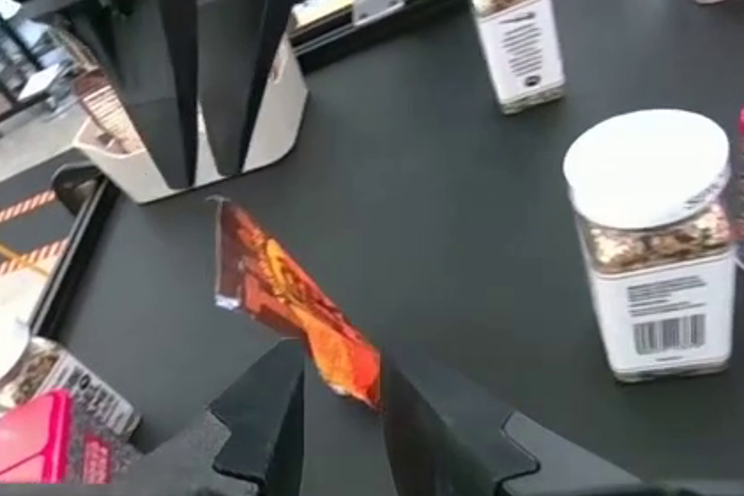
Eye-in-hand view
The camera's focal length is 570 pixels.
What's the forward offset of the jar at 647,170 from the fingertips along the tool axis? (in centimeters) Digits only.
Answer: 8.2
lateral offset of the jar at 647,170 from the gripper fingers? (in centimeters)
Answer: 10.1 right
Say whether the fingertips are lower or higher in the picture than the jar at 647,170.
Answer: lower
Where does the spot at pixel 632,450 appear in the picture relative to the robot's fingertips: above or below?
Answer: below
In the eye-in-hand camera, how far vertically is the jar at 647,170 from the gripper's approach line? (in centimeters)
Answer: 2.4 up
